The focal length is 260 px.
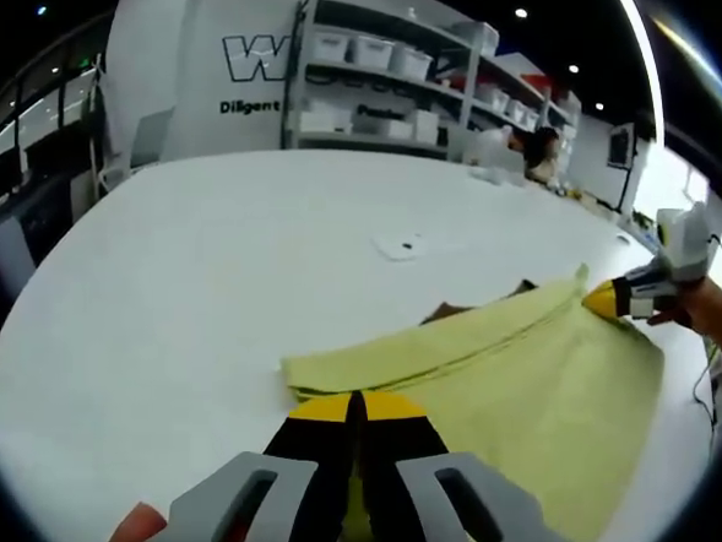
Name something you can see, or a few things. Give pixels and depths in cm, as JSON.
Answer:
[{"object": "white tabletop", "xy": [201, 287], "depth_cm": 17.4}]

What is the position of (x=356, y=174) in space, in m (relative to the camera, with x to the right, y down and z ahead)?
(-0.009, -0.195, 0.504)

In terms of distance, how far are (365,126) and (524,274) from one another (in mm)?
2526

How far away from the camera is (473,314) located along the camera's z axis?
17.0cm

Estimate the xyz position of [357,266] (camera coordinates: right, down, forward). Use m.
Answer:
(-0.003, -0.004, 0.226)

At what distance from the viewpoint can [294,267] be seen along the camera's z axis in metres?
0.21

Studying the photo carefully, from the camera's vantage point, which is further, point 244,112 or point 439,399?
point 244,112

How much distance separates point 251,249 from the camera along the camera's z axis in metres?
0.23

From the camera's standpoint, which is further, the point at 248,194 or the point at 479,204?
the point at 479,204

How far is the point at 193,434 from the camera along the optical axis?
3.43 inches

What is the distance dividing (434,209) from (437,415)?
33.5 centimetres

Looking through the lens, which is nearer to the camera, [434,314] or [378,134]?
[434,314]

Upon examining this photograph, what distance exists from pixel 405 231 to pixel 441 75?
300.0 cm

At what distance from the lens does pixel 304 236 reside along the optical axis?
26.0 cm

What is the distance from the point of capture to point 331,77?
6.252ft

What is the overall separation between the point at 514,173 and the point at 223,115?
2.18 meters

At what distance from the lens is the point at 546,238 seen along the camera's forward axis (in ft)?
1.27

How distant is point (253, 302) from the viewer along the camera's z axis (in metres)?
0.17
